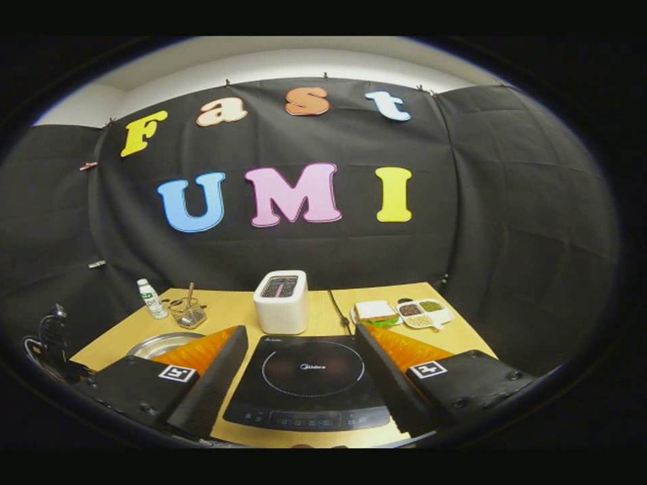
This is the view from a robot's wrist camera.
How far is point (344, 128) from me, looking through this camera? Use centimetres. Approx. 75.0 cm
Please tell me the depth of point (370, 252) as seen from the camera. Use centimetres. Approx. 91.6 cm
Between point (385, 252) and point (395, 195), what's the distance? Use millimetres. Approx. 302 mm
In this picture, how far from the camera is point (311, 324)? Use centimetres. Approx. 57.7 cm
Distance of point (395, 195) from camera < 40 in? Yes
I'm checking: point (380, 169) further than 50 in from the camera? No
